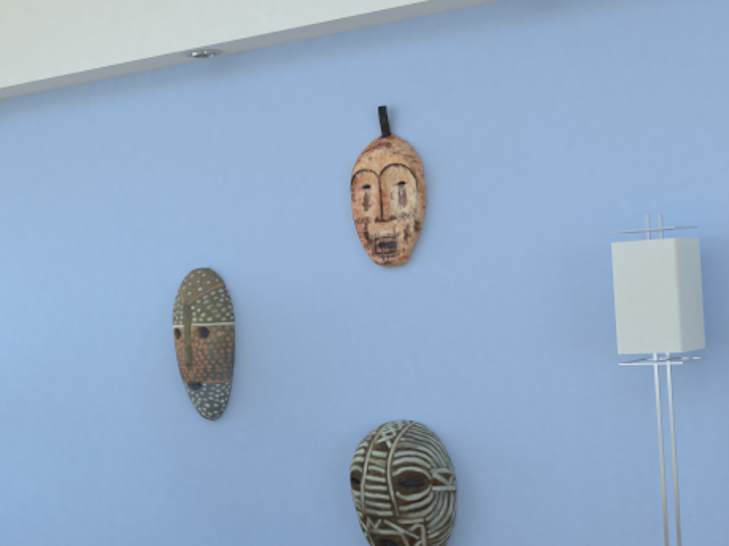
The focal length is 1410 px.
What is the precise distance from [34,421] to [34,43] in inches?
57.5

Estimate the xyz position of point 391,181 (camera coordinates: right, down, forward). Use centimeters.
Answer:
(8, -29, 446)

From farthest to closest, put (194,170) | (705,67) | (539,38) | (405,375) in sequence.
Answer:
1. (194,170)
2. (405,375)
3. (539,38)
4. (705,67)

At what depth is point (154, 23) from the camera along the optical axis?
15.6 ft

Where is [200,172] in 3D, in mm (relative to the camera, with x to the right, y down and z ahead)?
(-575, -354, 4927)

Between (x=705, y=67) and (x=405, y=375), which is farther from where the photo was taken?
(x=405, y=375)

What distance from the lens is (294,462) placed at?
187 inches

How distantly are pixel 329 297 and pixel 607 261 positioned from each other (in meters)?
0.97

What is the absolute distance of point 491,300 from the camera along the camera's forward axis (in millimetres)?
4334

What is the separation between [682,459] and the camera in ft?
13.2

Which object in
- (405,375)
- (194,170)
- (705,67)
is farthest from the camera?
(194,170)

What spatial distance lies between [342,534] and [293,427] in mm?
393

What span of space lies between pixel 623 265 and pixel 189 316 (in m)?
1.64

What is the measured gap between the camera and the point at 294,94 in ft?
15.4

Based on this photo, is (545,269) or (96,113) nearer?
(545,269)

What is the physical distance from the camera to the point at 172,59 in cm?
486

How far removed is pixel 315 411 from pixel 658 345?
1.33 meters

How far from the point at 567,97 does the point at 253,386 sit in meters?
1.47

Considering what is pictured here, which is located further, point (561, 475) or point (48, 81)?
point (48, 81)

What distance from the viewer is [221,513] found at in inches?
194

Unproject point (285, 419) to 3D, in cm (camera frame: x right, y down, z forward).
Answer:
(-27, 50, 476)

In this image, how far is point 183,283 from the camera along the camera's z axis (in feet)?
16.1

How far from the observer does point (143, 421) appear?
16.8 ft
